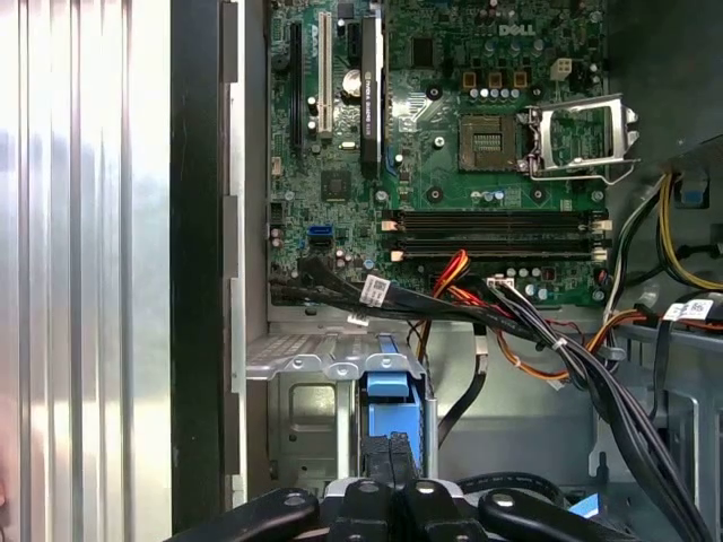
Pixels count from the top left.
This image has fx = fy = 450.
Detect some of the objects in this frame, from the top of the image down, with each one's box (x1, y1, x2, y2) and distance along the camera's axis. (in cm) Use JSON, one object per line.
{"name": "green computer motherboard", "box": [269, 0, 607, 306], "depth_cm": 32.4}
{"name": "black cable bundle", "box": [612, 191, 660, 307], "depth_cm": 32.0}
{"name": "black cable bundle", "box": [655, 220, 691, 286], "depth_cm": 30.3}
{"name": "black cable bundle", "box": [625, 244, 722, 287], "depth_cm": 33.2}
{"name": "black cable bundle", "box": [271, 257, 534, 340], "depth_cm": 25.3}
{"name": "black cable bundle", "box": [499, 286, 712, 542], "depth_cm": 21.8}
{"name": "black cable bundle", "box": [648, 290, 708, 420], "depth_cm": 25.0}
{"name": "black cable bundle", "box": [438, 324, 488, 447], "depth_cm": 28.5}
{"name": "black cable bundle", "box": [455, 471, 566, 507], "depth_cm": 20.7}

